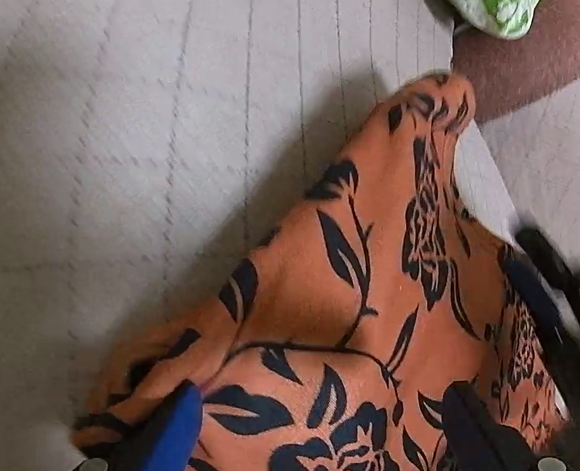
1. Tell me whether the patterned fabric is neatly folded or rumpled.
The patterned fabric is rumpled.
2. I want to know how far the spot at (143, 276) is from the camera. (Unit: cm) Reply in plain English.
It's roughly 12.8 cm from the lens.
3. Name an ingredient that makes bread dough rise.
Yeast.
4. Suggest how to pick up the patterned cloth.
Pinch a raised fold and lift gently.
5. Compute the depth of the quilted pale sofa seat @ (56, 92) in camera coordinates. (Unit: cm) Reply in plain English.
11.8 cm.
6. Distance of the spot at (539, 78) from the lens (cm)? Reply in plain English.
The depth is 37.1 cm.
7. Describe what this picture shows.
A gripper is at a piece of orange fabric with a dark floral pattern, lying on a pale surface with stitched lines.
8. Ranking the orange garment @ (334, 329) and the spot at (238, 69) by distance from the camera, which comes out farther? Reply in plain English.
I think the spot at (238, 69).
